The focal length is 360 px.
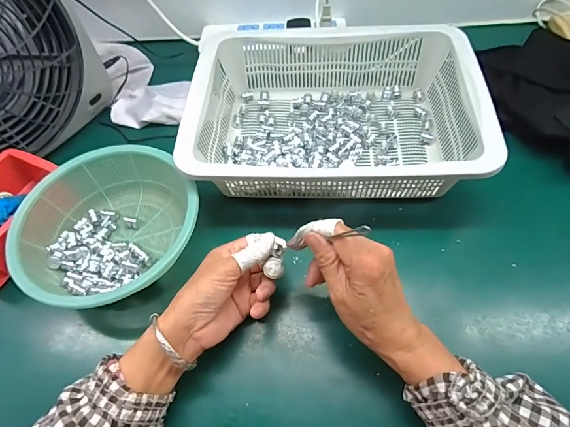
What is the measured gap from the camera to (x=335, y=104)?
0.513 meters

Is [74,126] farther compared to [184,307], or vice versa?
[74,126]

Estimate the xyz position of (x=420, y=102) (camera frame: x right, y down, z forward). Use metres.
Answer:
(0.190, -0.155, 0.509)

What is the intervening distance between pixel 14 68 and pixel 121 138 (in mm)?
140

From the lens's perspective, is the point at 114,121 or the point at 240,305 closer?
the point at 240,305

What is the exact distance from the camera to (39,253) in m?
0.388

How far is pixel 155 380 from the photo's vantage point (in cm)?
29.6

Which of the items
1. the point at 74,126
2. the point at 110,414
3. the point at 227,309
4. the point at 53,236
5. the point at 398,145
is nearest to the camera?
the point at 110,414

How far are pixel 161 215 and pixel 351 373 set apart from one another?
0.917ft

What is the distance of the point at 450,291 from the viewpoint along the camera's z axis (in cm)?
37.4

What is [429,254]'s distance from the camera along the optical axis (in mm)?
394

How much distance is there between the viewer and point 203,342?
1.014 ft

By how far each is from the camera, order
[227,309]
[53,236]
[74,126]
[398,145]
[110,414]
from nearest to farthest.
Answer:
[110,414] < [227,309] < [53,236] < [398,145] < [74,126]

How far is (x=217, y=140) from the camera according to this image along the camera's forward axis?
45.4 cm

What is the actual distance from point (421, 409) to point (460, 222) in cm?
21.6

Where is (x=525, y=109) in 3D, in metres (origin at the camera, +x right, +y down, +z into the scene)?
(0.301, -0.131, 0.454)

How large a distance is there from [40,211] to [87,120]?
193 millimetres

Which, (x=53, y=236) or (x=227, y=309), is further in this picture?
(x=53, y=236)

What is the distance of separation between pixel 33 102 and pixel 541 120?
25.01 inches

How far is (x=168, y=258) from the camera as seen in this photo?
0.344m

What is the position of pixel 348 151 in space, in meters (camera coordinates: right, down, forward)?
(0.079, -0.078, 0.456)

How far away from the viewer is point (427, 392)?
270 millimetres

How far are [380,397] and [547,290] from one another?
20.1 cm
